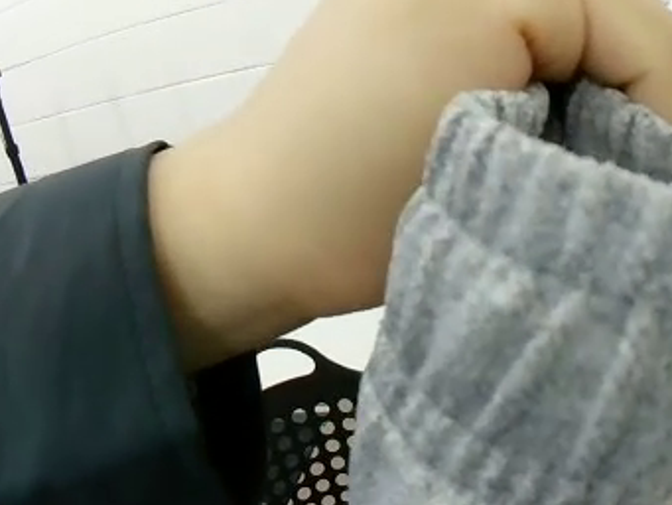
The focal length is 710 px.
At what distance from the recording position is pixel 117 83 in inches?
74.12

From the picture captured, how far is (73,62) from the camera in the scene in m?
1.891

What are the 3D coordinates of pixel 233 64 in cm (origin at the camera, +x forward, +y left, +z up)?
(176.9, 26.6, 47.9)

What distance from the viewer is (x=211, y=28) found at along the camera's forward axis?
1744 mm

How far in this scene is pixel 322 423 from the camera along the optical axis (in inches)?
25.83

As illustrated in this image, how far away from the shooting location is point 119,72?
1863 millimetres

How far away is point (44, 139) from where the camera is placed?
202.2 cm

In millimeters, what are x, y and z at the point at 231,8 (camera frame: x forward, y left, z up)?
(1710, 268, 608)

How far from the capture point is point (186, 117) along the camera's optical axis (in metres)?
1.862

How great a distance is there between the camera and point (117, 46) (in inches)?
72.35

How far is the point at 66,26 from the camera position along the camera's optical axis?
1.854 meters
